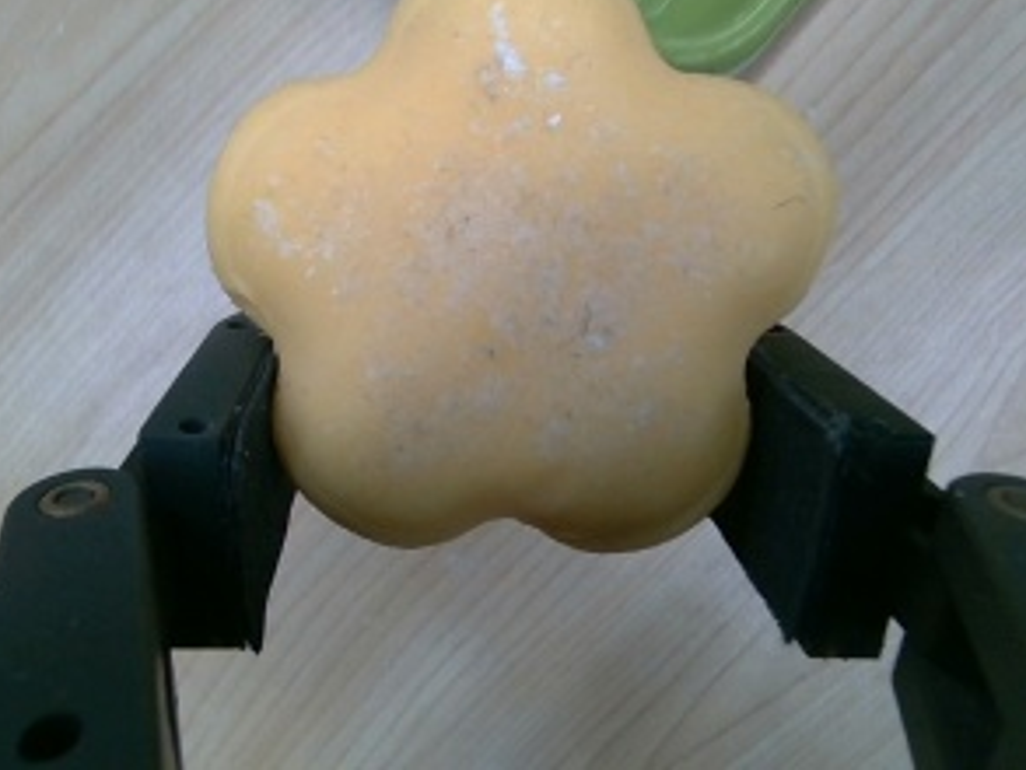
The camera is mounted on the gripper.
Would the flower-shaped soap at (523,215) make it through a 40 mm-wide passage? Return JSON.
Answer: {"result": false}
